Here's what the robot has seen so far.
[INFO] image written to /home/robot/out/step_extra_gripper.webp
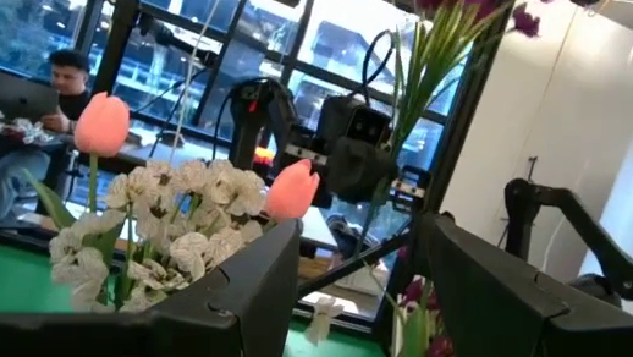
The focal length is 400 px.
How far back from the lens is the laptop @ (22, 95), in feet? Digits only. 6.9
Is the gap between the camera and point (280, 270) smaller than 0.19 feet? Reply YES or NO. NO
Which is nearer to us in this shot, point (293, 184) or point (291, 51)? point (293, 184)
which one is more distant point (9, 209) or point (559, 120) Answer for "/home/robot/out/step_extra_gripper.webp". point (559, 120)
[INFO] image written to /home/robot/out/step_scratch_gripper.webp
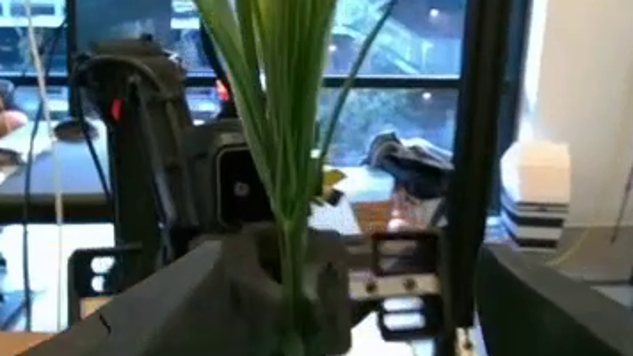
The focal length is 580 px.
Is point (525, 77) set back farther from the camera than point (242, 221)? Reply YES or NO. YES
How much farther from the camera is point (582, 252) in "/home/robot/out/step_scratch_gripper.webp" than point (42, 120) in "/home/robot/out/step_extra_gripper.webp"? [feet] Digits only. 4.2
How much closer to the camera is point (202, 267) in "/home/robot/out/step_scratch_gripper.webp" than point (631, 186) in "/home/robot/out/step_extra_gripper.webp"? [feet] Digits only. 9.4
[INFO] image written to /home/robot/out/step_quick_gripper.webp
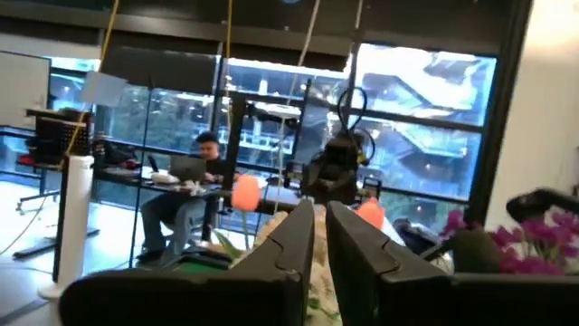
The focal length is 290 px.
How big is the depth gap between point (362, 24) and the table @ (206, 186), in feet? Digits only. 2.8
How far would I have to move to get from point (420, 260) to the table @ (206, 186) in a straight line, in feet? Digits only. 8.1
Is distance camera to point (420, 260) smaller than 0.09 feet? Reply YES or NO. NO
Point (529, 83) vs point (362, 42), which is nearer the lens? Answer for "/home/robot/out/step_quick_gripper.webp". point (529, 83)
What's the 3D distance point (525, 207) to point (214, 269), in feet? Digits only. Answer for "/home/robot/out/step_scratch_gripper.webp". 11.1
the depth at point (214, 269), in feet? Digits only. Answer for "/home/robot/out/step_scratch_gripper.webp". 0.3
